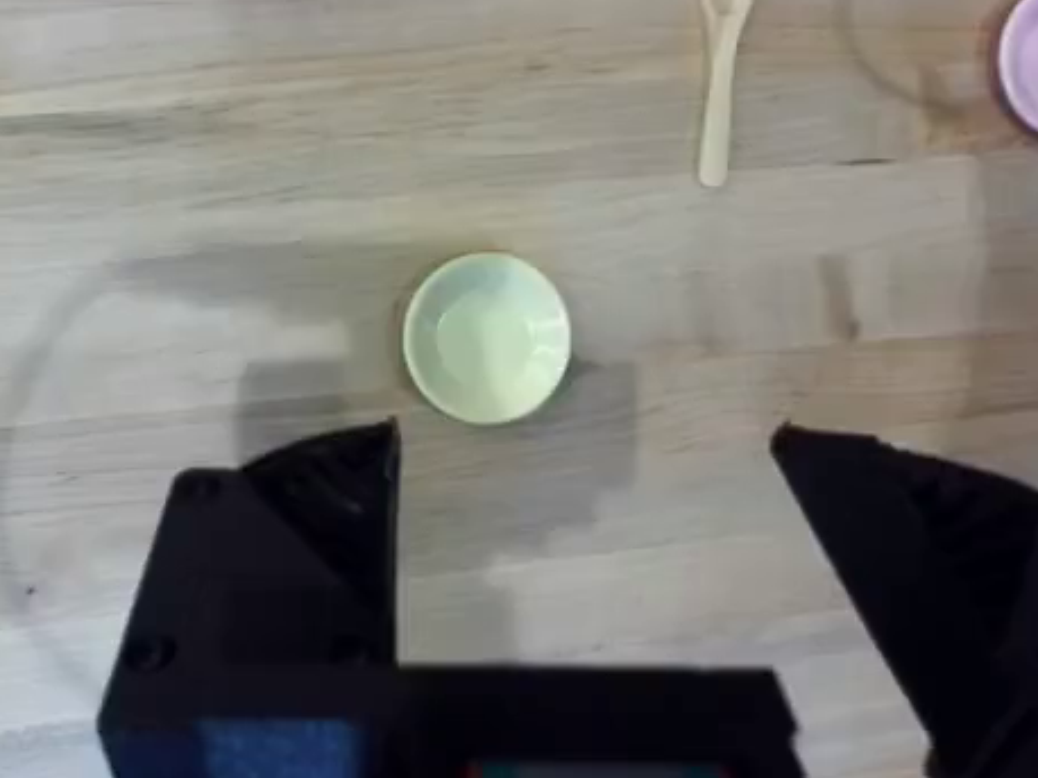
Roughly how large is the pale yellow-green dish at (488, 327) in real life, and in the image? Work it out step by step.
Real span ≈ 8.0 cm
Edges: (486, 252), (486, 423)
Span in pixels = 423 − 252 = 171 px
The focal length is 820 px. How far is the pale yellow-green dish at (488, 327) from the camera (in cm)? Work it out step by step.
Distance from the camera = focal length × real span / span in pixels = 820 × 8.0 / 171 = 38.4 cm
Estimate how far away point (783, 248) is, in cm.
41.4
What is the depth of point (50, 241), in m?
0.371
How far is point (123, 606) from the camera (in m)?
0.383
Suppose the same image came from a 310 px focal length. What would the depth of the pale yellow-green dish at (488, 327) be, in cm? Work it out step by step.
Distance from the camera = focal length × real span / span in pixels = 310 × 8.0 / 171 = 14.5 cm
